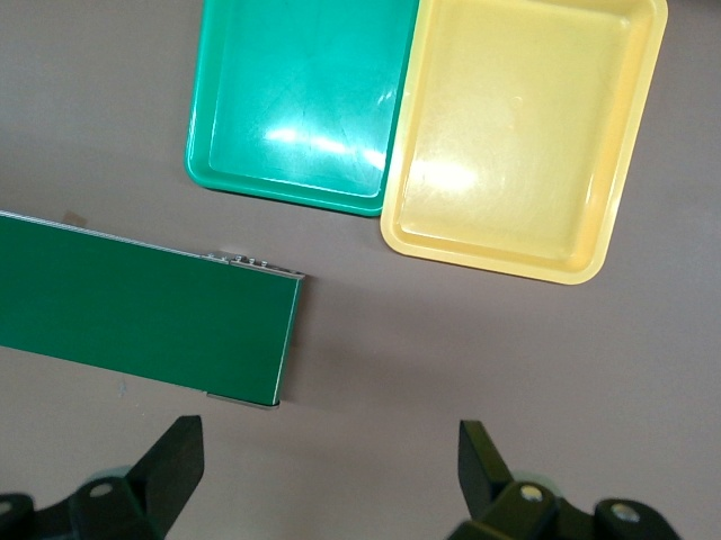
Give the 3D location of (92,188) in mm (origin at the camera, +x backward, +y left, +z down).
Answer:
(-540, 338, -105)

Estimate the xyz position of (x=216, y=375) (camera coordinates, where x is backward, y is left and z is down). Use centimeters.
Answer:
(-49.2, 16.6, 11.7)

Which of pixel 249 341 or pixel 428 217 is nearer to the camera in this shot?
pixel 249 341

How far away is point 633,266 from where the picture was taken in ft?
1.735

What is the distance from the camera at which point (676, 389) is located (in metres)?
0.547

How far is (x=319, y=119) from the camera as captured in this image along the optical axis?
51.8 cm

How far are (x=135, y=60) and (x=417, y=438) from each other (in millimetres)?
586

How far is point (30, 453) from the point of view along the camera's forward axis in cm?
59.1

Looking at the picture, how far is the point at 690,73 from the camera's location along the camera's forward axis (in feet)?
1.634

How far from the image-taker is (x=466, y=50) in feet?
1.645

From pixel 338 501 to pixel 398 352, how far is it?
22.3 cm

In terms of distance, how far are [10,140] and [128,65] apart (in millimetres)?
178

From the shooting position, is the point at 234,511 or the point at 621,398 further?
the point at 234,511

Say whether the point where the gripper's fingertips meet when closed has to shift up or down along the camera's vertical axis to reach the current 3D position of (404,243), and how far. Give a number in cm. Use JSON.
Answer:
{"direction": "up", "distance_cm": 9.3}

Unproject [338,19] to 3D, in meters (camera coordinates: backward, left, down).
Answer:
(-0.502, 0.029, -0.293)

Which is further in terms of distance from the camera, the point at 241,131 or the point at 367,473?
the point at 367,473

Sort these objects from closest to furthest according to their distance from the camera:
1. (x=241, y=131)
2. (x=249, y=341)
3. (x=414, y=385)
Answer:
(x=249, y=341), (x=241, y=131), (x=414, y=385)

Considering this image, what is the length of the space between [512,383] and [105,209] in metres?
0.559

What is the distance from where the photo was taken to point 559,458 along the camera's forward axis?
0.565 metres

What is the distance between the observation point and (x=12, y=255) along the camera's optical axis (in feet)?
1.577

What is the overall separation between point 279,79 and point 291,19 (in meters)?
0.068

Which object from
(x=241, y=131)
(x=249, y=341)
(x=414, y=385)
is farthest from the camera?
(x=414, y=385)

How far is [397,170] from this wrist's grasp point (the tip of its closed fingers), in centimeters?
37.9

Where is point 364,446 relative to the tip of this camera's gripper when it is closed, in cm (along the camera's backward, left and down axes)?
(-40.9, -1.2, 17.0)

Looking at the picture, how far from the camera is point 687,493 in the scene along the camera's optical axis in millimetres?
565

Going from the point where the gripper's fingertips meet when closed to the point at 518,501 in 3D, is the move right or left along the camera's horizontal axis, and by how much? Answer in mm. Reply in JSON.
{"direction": "right", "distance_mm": 47}

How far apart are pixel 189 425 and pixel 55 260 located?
0.448 m
